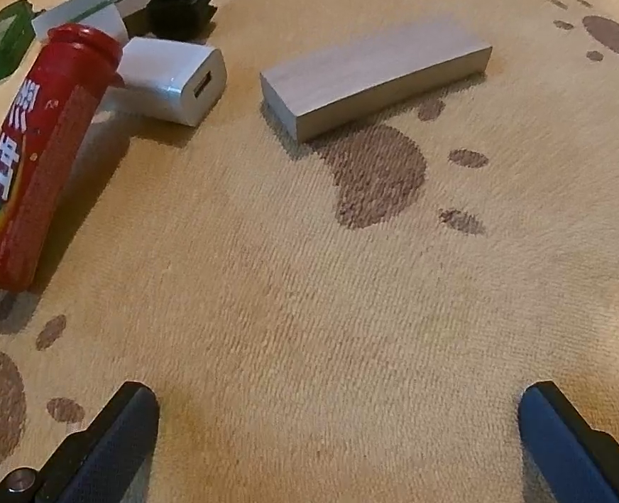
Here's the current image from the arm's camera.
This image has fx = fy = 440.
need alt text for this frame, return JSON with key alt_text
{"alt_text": "Gripper view of a tan cloth with brown paw prints, holding a red tube, a white charger and a greyish rectangular block"}

I'm trying to tell which is farther from the camera, the red tube @ 37,158 or the grey wooden block @ 375,77. Tell me briefly.
The grey wooden block is further.

Range to the paw-print tablecloth @ 339,258? No need to be exact. Tell me briefly.
About 129 mm.

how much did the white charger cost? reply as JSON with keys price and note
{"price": null, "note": "can't tell the price from a photo"}

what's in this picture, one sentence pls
A gripper's two fingers are over a tan cloth with brown paw prints, with a red tube, a white charger, a greyish block and a few partly visible items toward the far side.

